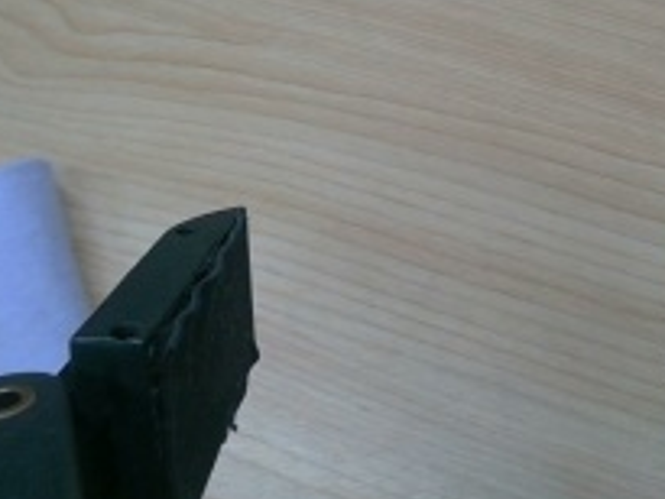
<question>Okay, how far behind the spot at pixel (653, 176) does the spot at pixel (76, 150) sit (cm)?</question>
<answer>3.1 cm</answer>
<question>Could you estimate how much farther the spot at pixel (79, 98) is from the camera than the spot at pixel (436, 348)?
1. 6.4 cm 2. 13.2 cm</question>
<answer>1</answer>
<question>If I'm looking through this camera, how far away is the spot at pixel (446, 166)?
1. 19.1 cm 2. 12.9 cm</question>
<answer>1</answer>
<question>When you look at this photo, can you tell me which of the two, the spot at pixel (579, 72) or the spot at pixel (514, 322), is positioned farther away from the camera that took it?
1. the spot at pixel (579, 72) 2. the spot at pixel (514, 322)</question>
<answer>1</answer>
